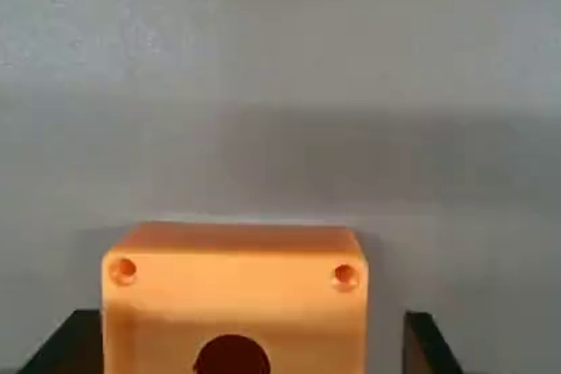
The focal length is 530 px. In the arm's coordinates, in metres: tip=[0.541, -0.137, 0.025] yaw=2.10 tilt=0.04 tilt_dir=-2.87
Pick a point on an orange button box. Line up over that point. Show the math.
Orange button box: at (234, 343)
Going straight down, the gripper lands at: (255, 320)
Offset right in the image: about -0.007 m
Offset up in the image: about -0.005 m
Image right, in the arm's axes = (cos(yaw), sin(yaw)) = (cos(2.10), sin(2.10)) = (-0.505, 0.863)
Image up, in the arm's axes = (-sin(yaw), cos(yaw)) = (-0.863, -0.505)
Move = offset right * image right + offset up * image up = -0.007 * (-0.505, 0.863) + (-0.005) * (-0.863, -0.505) = (0.008, -0.004) m
New position = tip + move = (0.541, -0.137) + (0.008, -0.004) = (0.549, -0.141) m
Length of the move = sqrt(0.008^2 + (-0.004)^2) = 0.009 m
Lined up before moving (within 0.02 m)? 0.009 < 0.02, so yes
